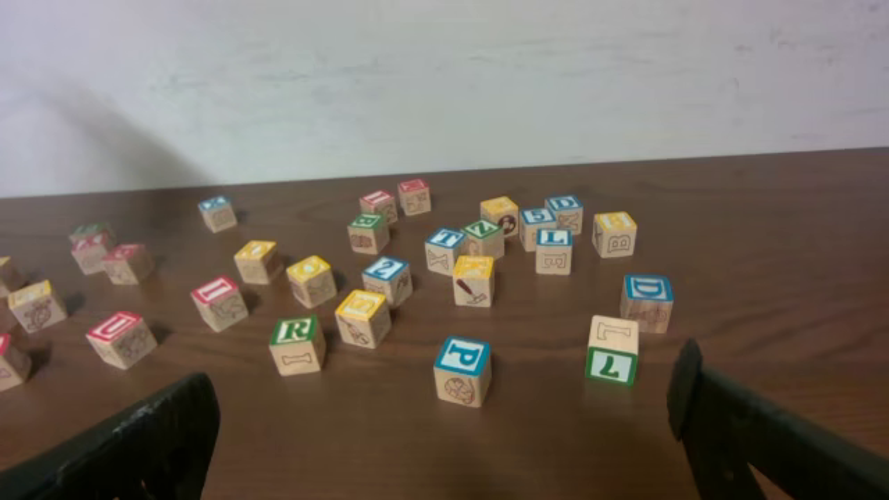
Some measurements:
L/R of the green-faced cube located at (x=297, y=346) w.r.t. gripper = Left.
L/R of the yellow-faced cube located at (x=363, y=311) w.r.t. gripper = Left.
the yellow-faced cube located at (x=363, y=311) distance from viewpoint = 33.2 cm.
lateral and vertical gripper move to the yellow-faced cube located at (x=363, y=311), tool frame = 5.8 cm left / 10.9 cm down.
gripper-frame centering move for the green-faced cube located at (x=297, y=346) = 10.1 cm left / 12.2 cm down.
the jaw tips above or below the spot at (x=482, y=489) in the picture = Above.
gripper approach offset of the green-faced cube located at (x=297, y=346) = 18.6 cm.
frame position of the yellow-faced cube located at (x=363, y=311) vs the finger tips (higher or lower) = Higher.
